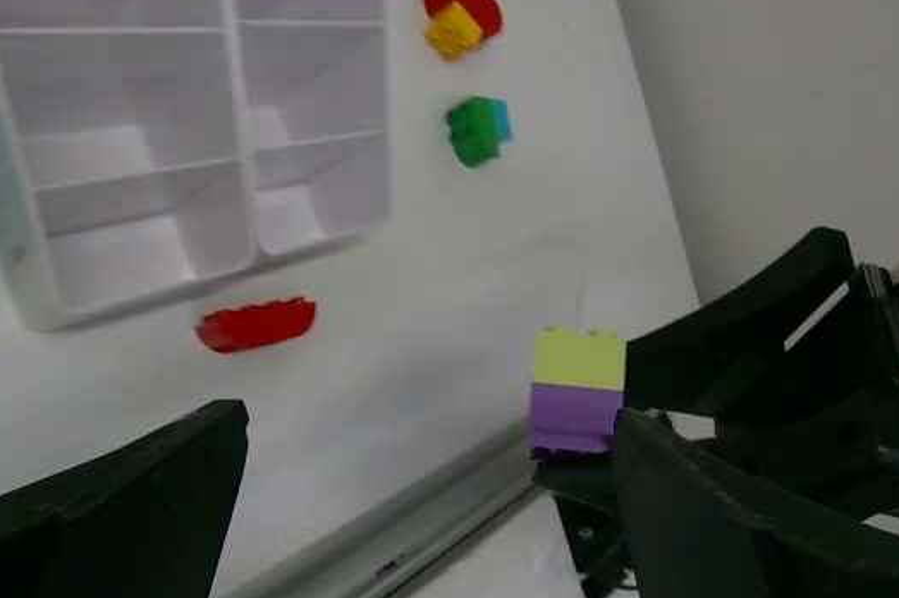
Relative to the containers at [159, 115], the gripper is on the right.
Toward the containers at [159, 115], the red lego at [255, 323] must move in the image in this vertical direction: up.
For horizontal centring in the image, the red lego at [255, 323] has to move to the right.
